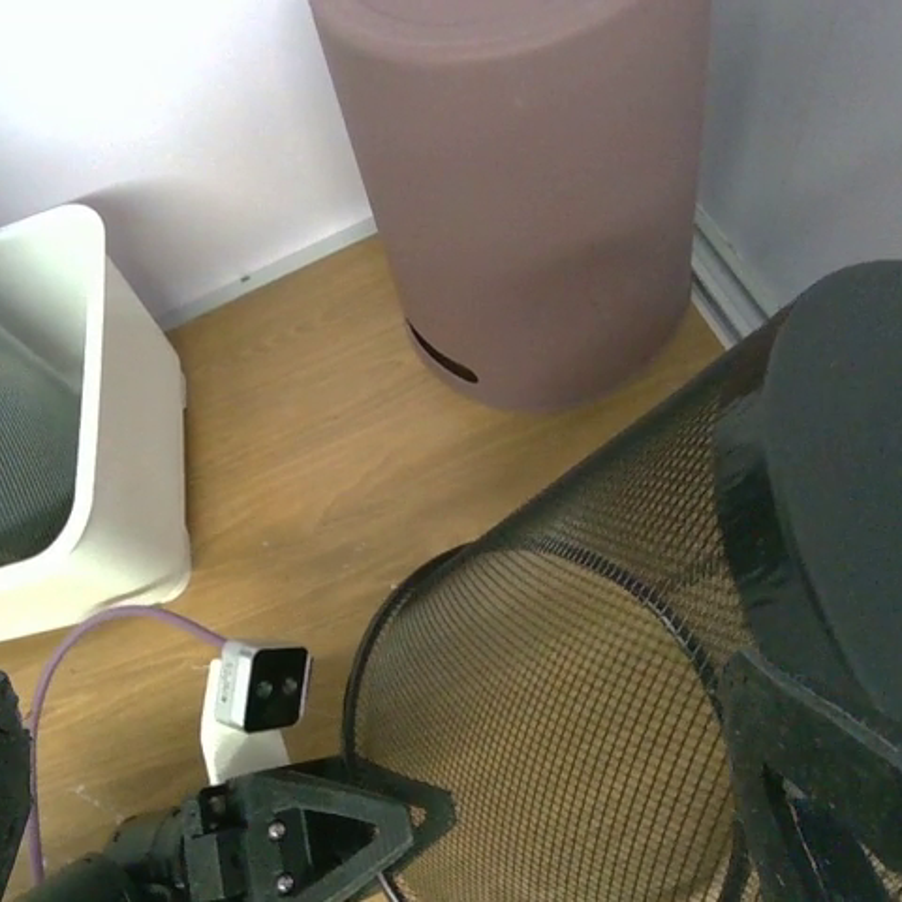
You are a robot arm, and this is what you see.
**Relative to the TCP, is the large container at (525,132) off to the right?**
Yes.

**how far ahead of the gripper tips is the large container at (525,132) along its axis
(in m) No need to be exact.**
Around 0.29 meters forward.

